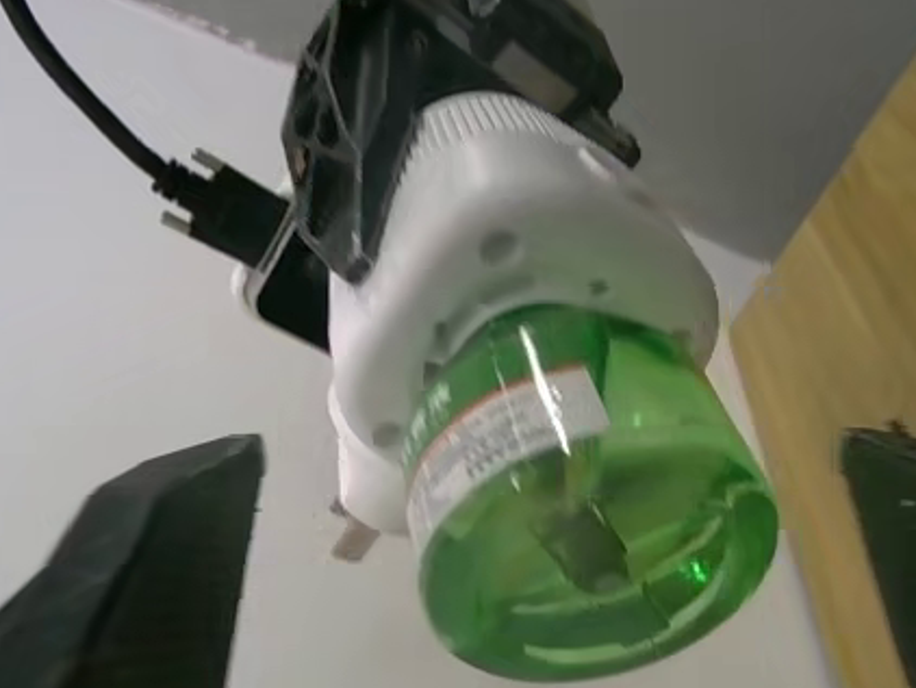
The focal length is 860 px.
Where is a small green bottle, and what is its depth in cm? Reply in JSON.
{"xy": [584, 435], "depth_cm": 9.5}
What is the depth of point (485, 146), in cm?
11.5
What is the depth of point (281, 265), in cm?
19.7
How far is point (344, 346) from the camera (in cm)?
11.9
